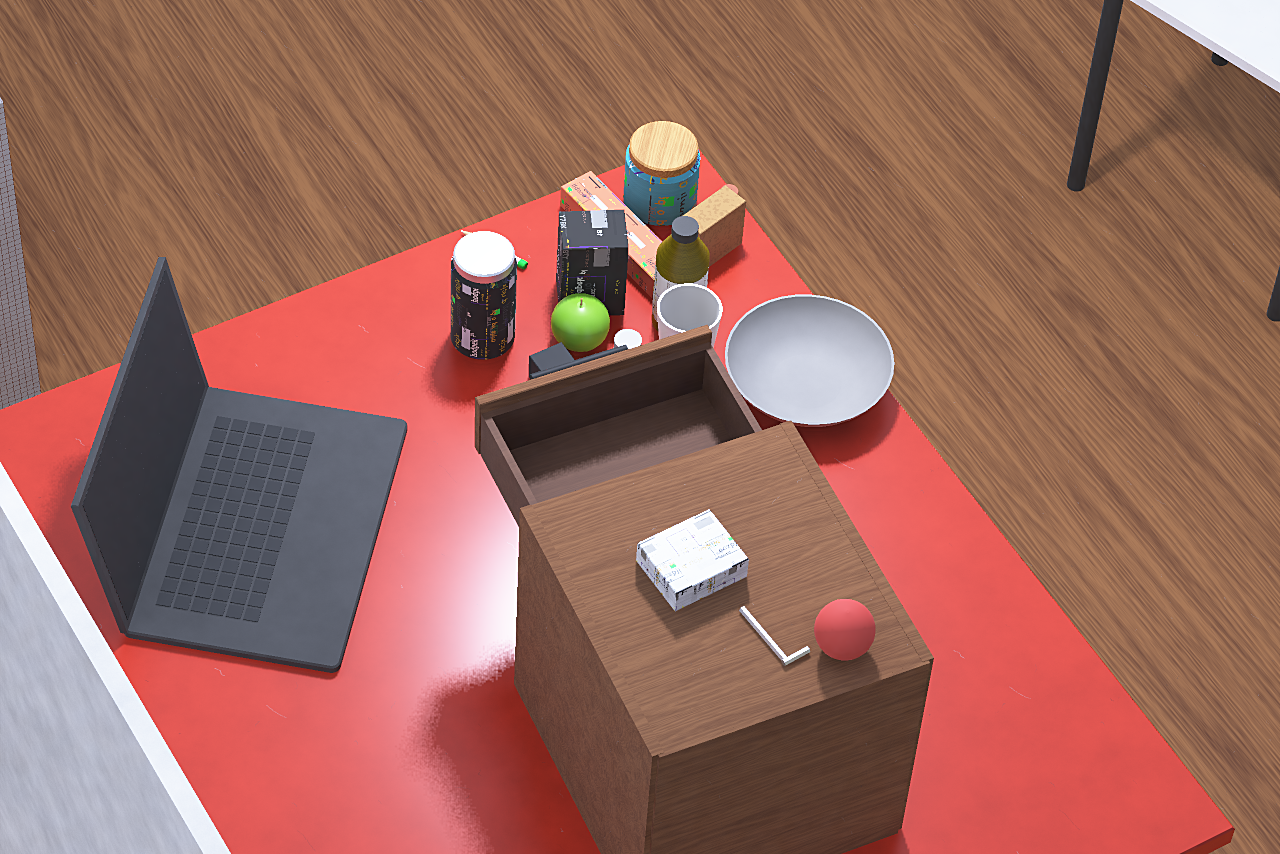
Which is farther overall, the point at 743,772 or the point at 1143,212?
the point at 1143,212

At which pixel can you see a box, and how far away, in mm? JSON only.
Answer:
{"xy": [593, 256], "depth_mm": 4036}

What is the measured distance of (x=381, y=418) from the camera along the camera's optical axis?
3993 millimetres

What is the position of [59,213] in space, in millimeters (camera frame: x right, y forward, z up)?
(-876, 5434, 322)

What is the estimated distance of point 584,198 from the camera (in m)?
4.185

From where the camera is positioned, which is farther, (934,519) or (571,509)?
(934,519)

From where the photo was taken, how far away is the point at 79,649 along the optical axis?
3.147 metres

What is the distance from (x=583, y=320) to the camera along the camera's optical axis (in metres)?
4.037

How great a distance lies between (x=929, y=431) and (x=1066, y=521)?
0.808 feet

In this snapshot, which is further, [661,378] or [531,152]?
[531,152]

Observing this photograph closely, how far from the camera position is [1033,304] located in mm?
5409

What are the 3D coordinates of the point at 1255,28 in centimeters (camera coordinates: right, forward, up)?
(88.0, 514.6, 56.9)

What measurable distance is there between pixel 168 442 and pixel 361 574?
0.840ft

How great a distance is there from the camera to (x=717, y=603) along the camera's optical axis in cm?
349.4

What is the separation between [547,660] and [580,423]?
26.3 cm

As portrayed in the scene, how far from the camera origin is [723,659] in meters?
3.452

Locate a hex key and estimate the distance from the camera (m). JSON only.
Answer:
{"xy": [771, 642], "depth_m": 3.460}

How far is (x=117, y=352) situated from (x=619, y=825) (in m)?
1.927

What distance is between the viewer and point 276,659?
378.5cm
